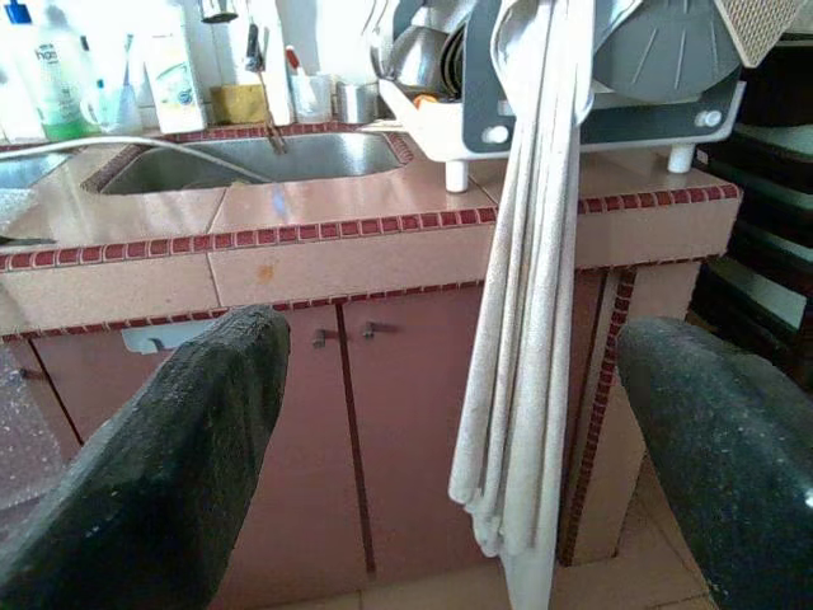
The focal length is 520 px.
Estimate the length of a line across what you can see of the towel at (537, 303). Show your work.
True span: about 8.9 cm
Edges: (482, 299), (571, 306)
Span in pixels = sqrt((571 - 482)^2 + (306 - 299)^2) = 89 px
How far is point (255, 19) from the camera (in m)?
0.831
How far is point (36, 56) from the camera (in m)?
0.824
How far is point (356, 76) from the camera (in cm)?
92.8
